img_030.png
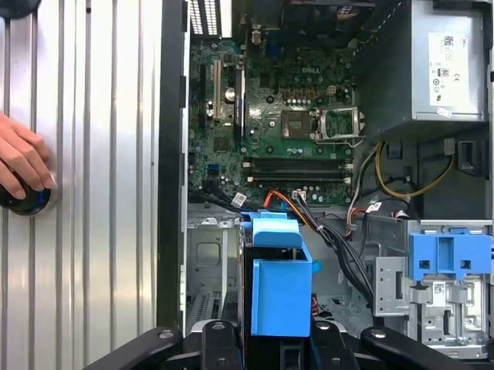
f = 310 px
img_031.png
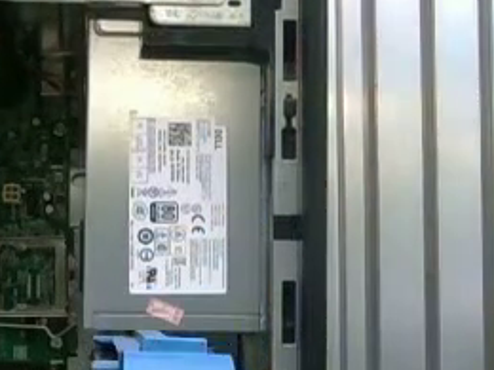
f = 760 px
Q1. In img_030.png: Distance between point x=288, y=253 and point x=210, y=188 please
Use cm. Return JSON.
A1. {"estimate_cm": 29.5}

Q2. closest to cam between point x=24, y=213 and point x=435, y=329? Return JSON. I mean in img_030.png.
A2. {"estimate": "point x=435, y=329"}

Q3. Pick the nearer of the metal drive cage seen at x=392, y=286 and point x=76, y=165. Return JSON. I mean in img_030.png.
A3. {"estimate": "metal drive cage seen at x=392, y=286"}

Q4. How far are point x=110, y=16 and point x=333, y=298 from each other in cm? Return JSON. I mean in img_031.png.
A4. {"estimate_cm": 25.6}

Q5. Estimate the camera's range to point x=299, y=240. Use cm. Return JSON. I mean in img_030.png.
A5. {"estimate_cm": 10.9}

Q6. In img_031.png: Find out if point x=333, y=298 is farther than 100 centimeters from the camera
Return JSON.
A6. {"estimate": false}

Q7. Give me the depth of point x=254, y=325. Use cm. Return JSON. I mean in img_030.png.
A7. {"estimate_cm": 10.3}

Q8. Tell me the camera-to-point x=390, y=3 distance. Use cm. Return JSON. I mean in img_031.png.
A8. {"estimate_cm": 54.5}

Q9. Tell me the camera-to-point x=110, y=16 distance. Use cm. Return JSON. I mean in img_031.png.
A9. {"estimate_cm": 33.3}

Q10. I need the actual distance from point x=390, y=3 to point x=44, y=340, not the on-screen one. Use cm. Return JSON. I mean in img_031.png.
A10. {"estimate_cm": 32.0}

